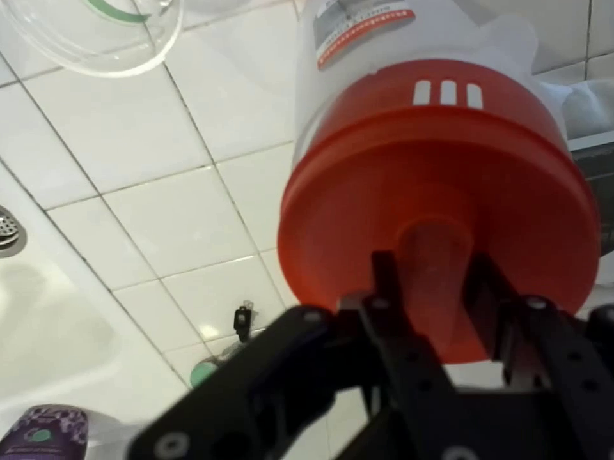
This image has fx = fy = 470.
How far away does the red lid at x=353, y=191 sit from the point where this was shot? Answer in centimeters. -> Around 15.7 cm.
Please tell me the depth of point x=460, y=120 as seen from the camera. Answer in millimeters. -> It's 145 mm away.
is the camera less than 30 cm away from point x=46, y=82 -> no
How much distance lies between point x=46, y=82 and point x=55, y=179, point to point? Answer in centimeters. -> Straight line: 9.1 cm.
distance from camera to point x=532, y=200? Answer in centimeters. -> Looks like 15.0 cm.
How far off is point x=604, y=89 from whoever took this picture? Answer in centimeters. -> Maybe 38.6 cm.
